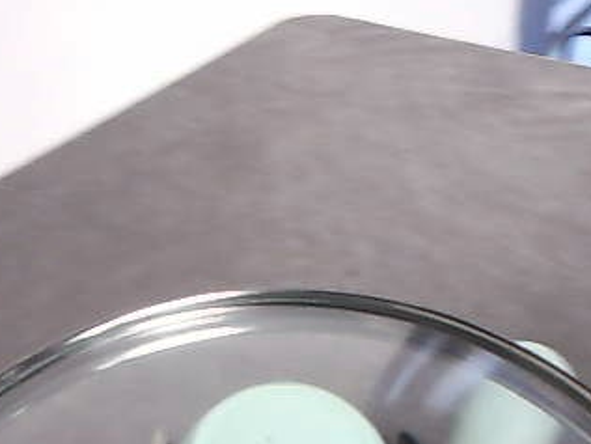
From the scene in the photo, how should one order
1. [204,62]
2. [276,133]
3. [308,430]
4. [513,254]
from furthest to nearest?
[204,62], [276,133], [513,254], [308,430]

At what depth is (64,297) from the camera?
1.694ft

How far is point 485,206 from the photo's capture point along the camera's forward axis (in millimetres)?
586

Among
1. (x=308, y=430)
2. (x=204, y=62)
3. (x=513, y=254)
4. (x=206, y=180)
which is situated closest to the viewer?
(x=308, y=430)

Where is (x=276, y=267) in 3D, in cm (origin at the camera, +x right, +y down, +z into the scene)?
(-1.2, 2.9, 53.7)

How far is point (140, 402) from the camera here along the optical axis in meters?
0.175

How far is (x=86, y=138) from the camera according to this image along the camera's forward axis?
68.5 centimetres

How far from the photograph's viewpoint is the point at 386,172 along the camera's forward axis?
62.9cm

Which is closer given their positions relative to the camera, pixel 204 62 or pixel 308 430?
pixel 308 430

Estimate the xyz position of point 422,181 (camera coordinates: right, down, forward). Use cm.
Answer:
(9.2, -2.9, 61.5)

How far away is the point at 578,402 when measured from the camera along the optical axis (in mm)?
171

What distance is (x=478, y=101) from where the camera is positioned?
28.17 inches

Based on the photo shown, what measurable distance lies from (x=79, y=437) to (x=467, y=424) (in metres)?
0.079

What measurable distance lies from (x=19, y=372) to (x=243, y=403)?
2.97 inches

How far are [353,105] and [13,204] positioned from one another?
28.8 centimetres

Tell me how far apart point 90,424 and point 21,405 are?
1.5 cm

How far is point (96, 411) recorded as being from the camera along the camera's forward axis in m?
0.172

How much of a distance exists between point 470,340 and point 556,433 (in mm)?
26

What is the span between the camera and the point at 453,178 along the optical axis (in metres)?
0.618

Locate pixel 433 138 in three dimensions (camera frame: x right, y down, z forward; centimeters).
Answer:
(10.8, -6.5, 66.7)

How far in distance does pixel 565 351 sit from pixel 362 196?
0.192 meters

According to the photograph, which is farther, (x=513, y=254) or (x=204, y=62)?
(x=204, y=62)

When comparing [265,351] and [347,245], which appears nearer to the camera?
[265,351]
